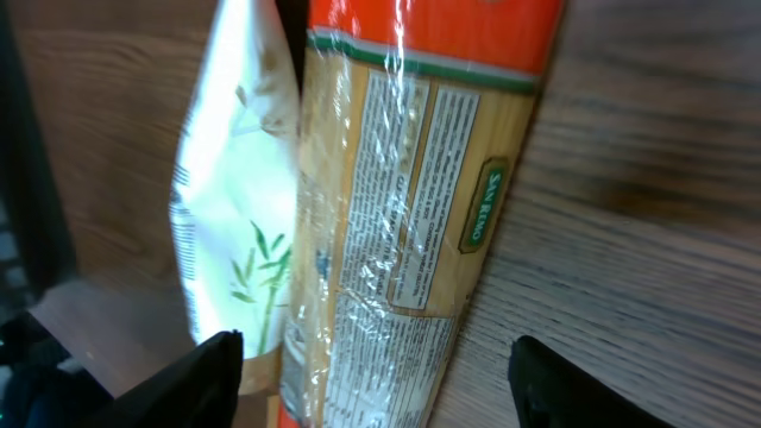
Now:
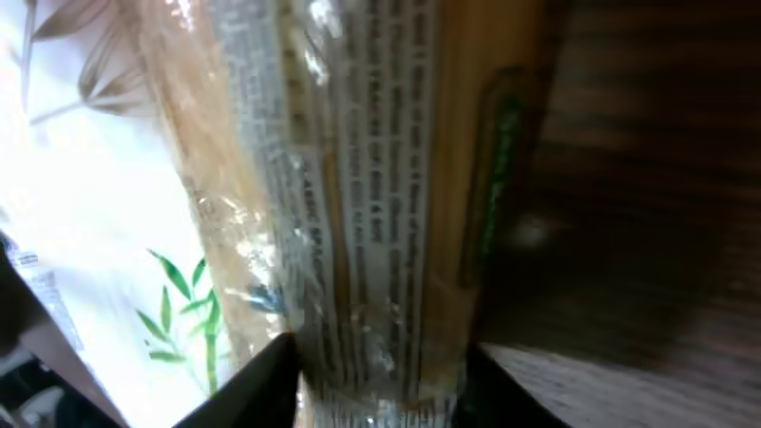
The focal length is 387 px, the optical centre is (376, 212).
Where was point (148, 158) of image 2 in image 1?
[275, 163]
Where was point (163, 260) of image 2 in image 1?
[257, 230]
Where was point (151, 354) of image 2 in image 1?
[233, 293]
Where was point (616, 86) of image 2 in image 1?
[547, 172]
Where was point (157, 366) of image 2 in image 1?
[233, 304]
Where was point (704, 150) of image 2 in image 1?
[583, 210]
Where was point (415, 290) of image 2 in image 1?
[433, 257]
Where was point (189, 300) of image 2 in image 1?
[266, 260]
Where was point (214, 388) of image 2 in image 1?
[267, 327]
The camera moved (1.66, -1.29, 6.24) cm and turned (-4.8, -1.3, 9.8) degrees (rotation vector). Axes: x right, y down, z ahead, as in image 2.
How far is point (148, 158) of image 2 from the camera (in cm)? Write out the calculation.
Same point in image 1: (275, 163)
Lens distortion: small
Without the rotation = (275, 163) rotated by (4.8, 1.3, -9.8) degrees = (273, 148)
Parallax in x = 273 − 148 = 125 px
Pixels from centre = 273 − 376 = -103 px
Depth = (focal length × move right − pixels from centre × move ahead) / parallax = (387 × 1.66 − (-103) × 6.24) / 125 = (642.42 − (-642.72)) / 125 = 1285.14 / 125 = 10.3 cm
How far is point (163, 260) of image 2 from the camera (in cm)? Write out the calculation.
Same point in image 1: (257, 230)
Lens distortion: small
Without the rotation = (257, 230) rotated by (4.8, 1.3, -9.8) degrees = (269, 217)
Parallax in x = 269 − 163 = 106 px
Pixels from centre = 269 − 376 = -107 px
Depth = (focal length × move right − pixels from centre × move ahead) / parallax = (387 × 1.66 − (-107) × 6.24) / 106 = (642.42 − (-667.68)) / 106 = 1310.1 / 106 = 12.4 cm
